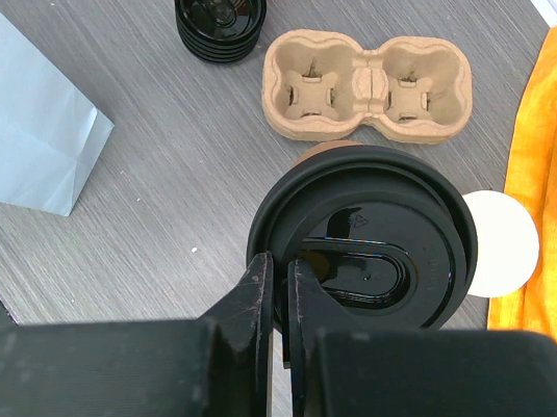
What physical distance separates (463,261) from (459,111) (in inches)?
12.49

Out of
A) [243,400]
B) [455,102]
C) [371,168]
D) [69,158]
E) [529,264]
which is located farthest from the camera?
[455,102]

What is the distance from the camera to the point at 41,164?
0.338 metres

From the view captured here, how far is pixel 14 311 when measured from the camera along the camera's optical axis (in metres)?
0.423

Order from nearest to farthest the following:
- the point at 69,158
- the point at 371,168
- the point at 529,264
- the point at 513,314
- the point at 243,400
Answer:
1. the point at 243,400
2. the point at 371,168
3. the point at 529,264
4. the point at 69,158
5. the point at 513,314

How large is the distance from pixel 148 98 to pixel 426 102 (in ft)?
1.008

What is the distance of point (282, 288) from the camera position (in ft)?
0.466

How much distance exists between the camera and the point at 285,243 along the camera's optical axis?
142mm

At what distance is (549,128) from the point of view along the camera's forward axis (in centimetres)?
47.1

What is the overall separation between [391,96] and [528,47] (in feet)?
0.672

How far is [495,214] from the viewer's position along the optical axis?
0.333m

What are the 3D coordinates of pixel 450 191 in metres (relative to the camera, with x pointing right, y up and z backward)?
(0.062, 0.006, -0.144)

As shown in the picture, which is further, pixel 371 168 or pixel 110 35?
pixel 110 35

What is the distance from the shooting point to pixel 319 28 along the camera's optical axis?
475 millimetres

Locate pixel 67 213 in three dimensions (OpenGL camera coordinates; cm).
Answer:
(-22.2, -0.6, -43.4)

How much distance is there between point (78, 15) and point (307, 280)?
0.476m

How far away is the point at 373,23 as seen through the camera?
48.1 cm

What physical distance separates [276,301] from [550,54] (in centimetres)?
51.9

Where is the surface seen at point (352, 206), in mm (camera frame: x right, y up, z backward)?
(25, 1, -139)

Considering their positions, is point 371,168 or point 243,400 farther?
point 371,168

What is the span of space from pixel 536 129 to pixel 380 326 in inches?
17.41

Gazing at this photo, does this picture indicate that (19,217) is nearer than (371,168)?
No

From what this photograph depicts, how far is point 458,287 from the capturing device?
14.6cm
